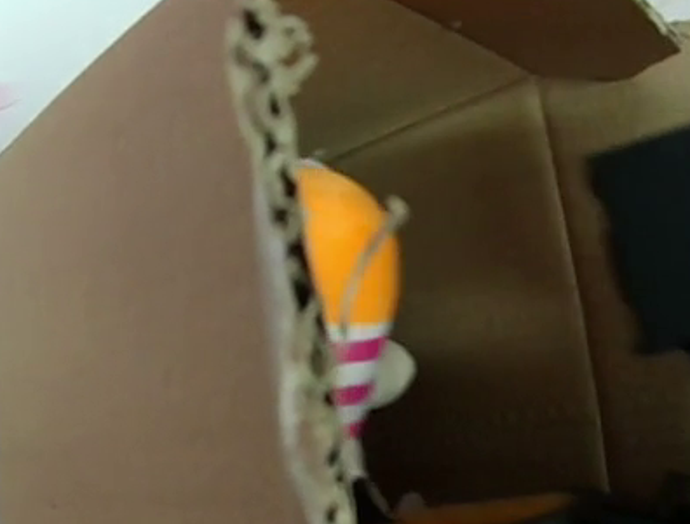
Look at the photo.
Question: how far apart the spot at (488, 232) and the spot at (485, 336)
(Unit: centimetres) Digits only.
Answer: 3.5

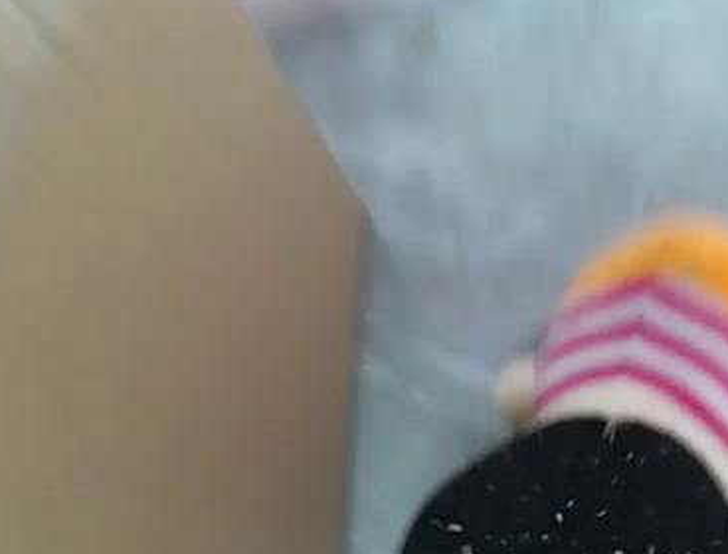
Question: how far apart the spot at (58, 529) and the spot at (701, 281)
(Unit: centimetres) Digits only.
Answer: 18.4

